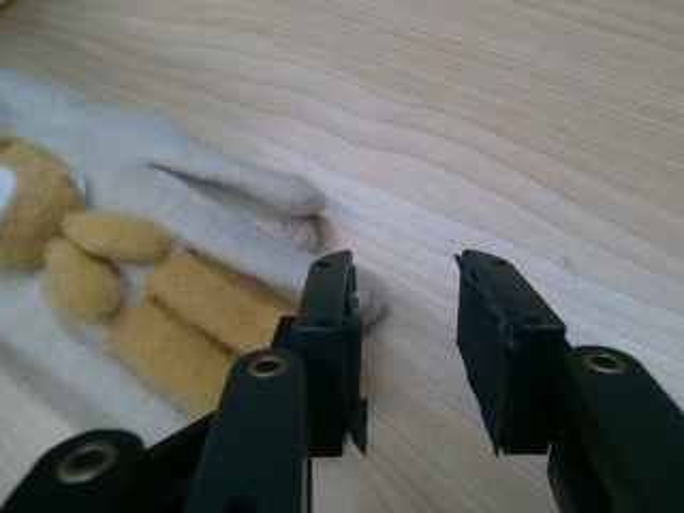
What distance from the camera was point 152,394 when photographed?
0.129 metres

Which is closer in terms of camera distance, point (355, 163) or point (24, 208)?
point (24, 208)

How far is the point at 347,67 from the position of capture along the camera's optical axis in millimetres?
214

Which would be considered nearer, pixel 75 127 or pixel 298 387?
pixel 298 387

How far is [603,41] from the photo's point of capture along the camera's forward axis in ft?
0.641

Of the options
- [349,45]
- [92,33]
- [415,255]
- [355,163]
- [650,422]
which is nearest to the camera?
[650,422]

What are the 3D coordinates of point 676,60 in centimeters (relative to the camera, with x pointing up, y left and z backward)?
(8.2, -14.0, -18.5)

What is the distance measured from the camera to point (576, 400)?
6.1 cm

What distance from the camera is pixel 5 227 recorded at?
136 millimetres

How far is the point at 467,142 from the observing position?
184 mm

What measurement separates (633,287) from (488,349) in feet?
0.323

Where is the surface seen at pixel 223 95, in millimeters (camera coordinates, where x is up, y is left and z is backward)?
(75, 55, -220)

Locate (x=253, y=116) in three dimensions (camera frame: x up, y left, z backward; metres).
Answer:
(0.063, 0.039, -0.210)

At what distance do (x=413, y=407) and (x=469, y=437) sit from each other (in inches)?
0.73

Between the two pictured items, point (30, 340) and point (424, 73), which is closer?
point (30, 340)

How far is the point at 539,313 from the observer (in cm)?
7.2

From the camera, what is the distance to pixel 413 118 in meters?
0.194

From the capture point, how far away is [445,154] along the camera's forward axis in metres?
0.183

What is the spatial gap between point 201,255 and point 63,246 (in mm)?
40

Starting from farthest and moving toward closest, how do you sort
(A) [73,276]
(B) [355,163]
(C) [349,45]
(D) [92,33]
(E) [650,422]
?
(D) [92,33]
(C) [349,45]
(B) [355,163]
(A) [73,276]
(E) [650,422]

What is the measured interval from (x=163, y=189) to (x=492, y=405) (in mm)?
124

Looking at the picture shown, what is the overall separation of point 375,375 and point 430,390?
1.8cm

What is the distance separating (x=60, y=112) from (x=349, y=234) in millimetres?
120
